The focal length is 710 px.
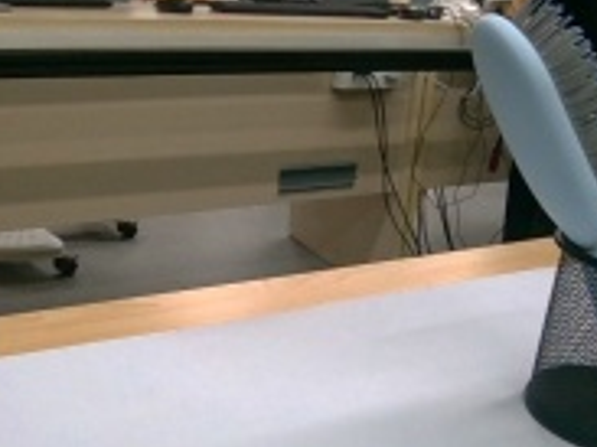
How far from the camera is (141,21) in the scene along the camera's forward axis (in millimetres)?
1391

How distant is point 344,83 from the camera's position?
5.411 ft

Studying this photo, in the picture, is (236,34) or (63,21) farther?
(236,34)

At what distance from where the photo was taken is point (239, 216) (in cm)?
253.0

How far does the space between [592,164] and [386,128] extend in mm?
1441

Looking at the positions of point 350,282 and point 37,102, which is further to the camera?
point 37,102

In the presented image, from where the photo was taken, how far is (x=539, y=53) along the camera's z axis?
0.313 m

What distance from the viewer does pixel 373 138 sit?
5.718ft

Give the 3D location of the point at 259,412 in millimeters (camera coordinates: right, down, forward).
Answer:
(-21, 101, 371)

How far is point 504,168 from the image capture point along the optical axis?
6.299 feet

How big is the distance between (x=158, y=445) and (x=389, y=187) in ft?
4.976

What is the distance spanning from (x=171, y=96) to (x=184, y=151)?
0.417 feet

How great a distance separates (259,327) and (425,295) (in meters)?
0.138

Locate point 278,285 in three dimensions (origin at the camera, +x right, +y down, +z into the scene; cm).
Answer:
(-1.7, 5.1, 57.3)

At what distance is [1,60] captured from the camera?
101.3 centimetres

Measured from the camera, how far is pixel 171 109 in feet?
4.876

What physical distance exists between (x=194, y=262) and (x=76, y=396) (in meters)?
1.767

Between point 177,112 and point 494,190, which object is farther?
point 494,190

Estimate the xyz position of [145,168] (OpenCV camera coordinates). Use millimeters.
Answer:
(-331, -118, 1509)

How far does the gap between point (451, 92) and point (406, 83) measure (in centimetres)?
14.3

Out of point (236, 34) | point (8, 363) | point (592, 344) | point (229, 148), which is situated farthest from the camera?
point (229, 148)

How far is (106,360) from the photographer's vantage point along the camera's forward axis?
40.6 cm

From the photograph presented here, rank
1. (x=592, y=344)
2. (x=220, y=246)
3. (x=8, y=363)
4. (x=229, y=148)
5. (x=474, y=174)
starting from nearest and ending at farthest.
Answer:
(x=592, y=344) → (x=8, y=363) → (x=229, y=148) → (x=474, y=174) → (x=220, y=246)
